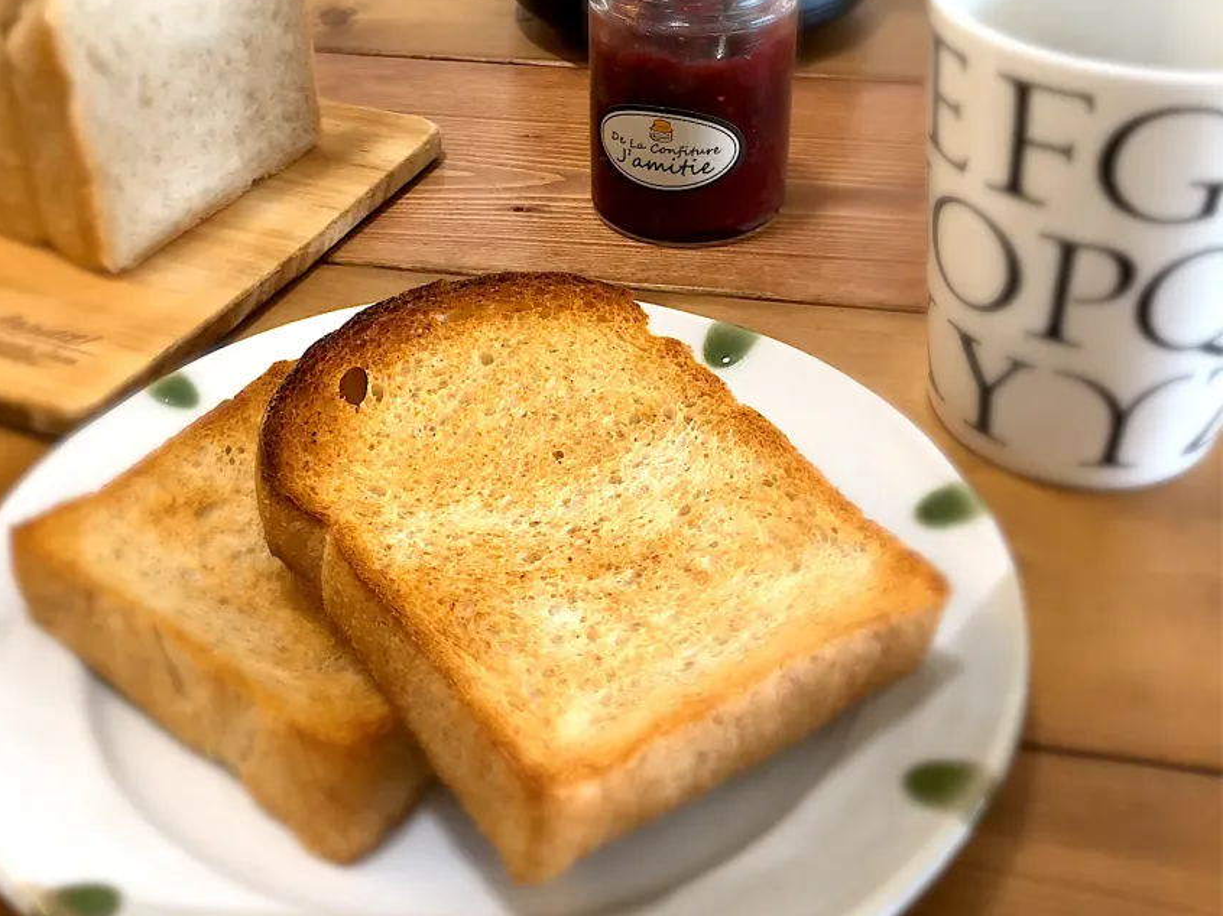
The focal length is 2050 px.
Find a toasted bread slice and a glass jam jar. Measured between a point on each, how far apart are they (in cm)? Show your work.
Toasted bread slice: pixel (576, 558), depth ≈ 39.9 cm
Glass jam jar: pixel (691, 70), depth ≈ 49.3 cm
Offset across the image ≈ 11.1 cm
Depth offset = 49.3 - 39.9 = 9.4 cm
Straight-line distance = √(offset across the image² + depth offset²) = √(11.1² + 9.4²) = 14.5 cm
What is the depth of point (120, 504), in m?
0.413
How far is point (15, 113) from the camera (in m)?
0.525
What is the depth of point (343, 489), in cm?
40.5
